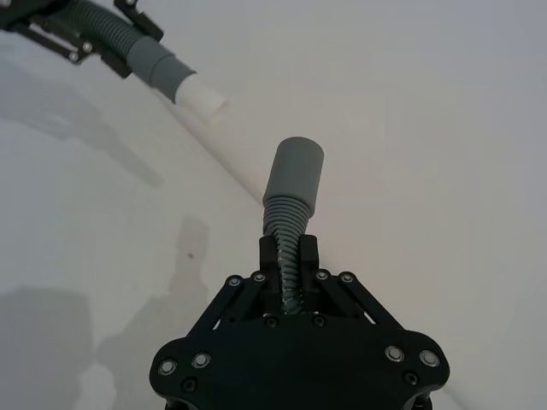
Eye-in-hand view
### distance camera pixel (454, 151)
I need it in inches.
I'd say 13.7 inches.

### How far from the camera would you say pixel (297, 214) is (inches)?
6.4 inches.

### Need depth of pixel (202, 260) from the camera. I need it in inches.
It's 12.2 inches away.

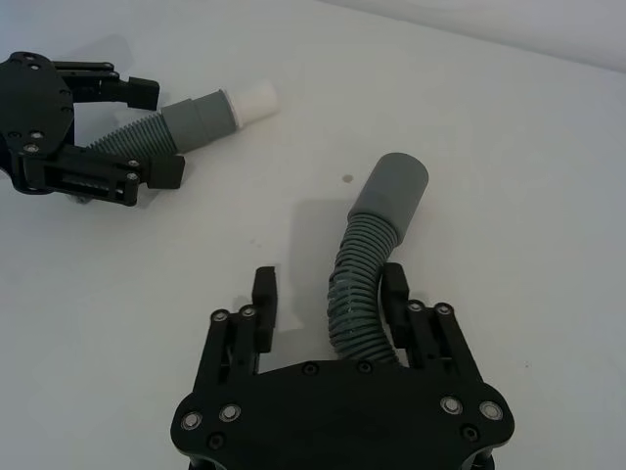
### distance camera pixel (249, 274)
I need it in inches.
I'd say 8.3 inches.

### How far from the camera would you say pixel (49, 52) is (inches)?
12.7 inches.

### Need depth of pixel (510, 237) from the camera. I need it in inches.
It's 8.8 inches away.

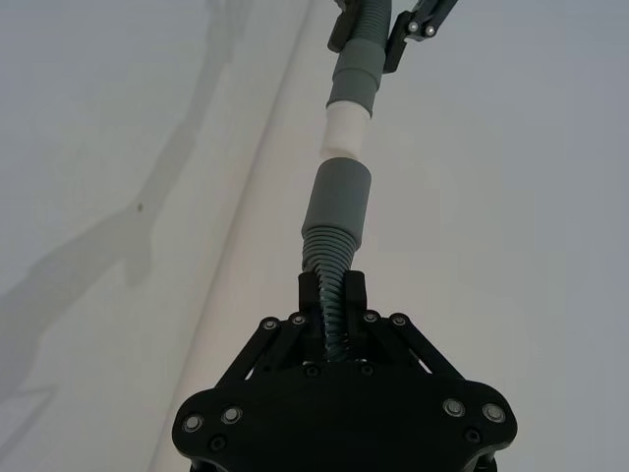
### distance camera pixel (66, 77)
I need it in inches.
I'd say 7.3 inches.

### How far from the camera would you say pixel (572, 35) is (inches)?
17.6 inches.

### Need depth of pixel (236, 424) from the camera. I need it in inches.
It's 3.9 inches away.

